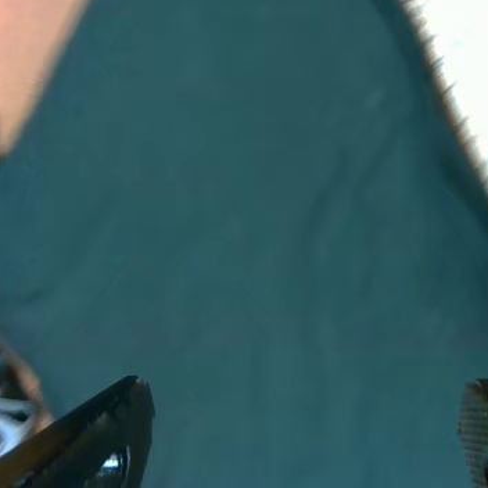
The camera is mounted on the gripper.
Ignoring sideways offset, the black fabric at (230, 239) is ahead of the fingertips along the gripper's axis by 17.4 cm.
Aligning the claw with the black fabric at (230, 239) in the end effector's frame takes 4.6 cm to the left and 4.3 cm down.
